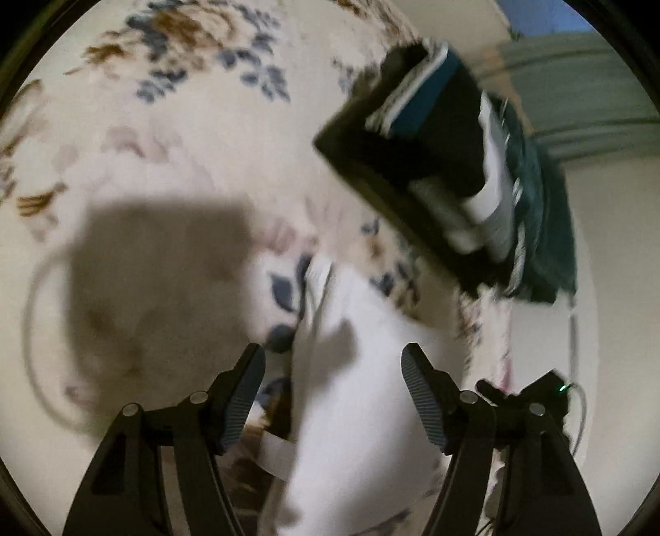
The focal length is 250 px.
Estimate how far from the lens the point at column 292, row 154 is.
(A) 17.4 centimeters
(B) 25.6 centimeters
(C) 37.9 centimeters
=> (A) 17.4 centimeters
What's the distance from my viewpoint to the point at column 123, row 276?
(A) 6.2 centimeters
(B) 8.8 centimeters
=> (B) 8.8 centimeters
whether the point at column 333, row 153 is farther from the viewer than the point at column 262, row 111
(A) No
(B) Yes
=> (B) Yes
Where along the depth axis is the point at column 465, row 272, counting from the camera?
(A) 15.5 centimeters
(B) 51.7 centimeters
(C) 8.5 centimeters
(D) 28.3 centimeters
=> (D) 28.3 centimeters
